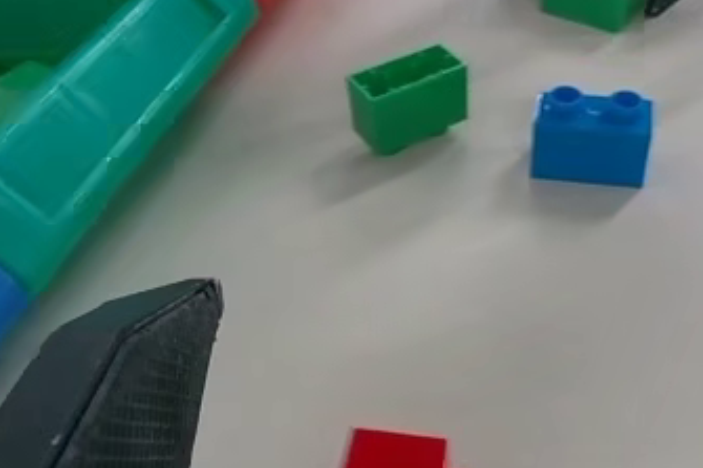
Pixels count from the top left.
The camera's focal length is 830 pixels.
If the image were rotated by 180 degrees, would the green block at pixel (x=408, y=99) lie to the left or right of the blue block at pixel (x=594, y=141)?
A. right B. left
A
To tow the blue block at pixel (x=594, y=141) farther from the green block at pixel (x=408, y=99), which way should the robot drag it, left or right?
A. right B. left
A
